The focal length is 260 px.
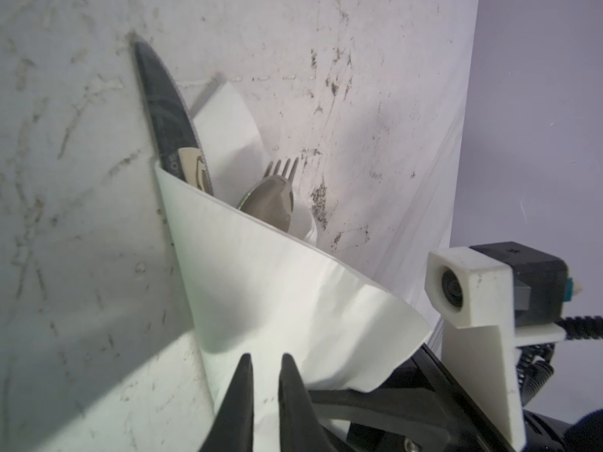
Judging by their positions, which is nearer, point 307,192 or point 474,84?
point 307,192

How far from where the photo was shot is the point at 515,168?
1.441ft

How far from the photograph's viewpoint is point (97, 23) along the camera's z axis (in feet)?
0.204

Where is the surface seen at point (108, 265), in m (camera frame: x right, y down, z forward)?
(-0.060, 0.011, 0.074)

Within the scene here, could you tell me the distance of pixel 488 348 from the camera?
139 mm

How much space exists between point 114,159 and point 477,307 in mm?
156

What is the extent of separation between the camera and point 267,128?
0.377 ft

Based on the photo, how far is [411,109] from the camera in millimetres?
241

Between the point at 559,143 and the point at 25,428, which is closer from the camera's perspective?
the point at 25,428

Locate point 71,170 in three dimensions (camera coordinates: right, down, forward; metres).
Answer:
(-0.063, -0.014, 0.063)

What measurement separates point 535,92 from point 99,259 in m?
0.531

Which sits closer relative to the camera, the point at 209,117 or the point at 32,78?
the point at 32,78

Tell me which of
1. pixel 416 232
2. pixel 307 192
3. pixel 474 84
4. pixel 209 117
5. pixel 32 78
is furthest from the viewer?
pixel 474 84

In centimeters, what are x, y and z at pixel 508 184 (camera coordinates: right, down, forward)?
(32.3, -6.2, 45.1)

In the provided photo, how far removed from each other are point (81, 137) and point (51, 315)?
47mm

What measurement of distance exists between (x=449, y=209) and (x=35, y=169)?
46.5 cm

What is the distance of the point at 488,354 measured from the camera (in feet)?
0.457

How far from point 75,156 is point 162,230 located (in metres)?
0.032

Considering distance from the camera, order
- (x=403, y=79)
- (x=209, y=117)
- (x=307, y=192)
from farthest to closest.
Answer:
(x=403, y=79), (x=307, y=192), (x=209, y=117)

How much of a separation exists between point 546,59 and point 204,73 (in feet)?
1.582

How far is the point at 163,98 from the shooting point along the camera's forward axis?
77 mm

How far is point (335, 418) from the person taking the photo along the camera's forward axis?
0.139 metres

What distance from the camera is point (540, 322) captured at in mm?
135
